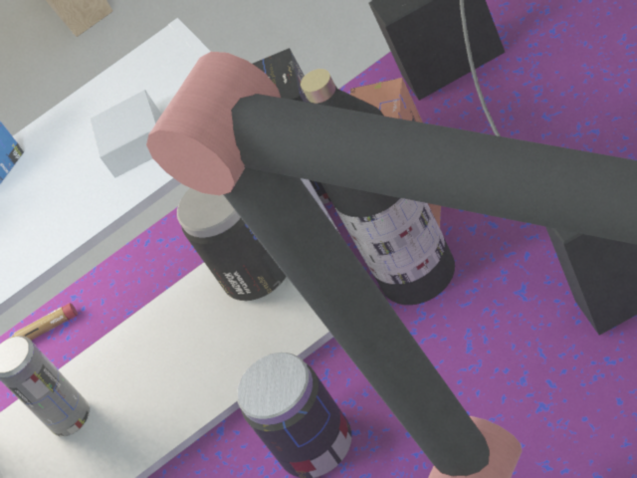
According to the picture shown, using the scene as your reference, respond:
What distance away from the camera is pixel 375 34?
10.605 feet

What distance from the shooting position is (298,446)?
1.319 metres

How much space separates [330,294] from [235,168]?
0.150 m

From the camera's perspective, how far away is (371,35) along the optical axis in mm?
3236

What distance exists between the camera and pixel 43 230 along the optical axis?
127.3cm

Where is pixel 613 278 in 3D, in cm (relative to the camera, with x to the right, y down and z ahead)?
(28.7, 3.8, 129.4)

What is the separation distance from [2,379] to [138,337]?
0.636 ft

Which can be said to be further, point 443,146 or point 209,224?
point 209,224

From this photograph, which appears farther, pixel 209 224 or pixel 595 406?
pixel 209 224

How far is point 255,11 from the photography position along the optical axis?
347.5cm

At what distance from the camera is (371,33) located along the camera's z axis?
3240 millimetres

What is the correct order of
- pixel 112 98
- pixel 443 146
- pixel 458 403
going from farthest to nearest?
pixel 112 98 > pixel 458 403 > pixel 443 146

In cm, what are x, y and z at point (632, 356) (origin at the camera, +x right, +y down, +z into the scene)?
(31.1, 11.6, 131.8)

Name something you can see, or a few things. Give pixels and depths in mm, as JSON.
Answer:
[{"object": "jar", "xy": [228, 246], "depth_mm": 1464}, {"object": "marker", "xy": [47, 323], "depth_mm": 1642}]

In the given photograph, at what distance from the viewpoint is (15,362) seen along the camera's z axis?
4.682ft

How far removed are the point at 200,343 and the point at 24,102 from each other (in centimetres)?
223.8

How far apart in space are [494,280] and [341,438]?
246 millimetres

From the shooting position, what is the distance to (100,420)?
4.967ft
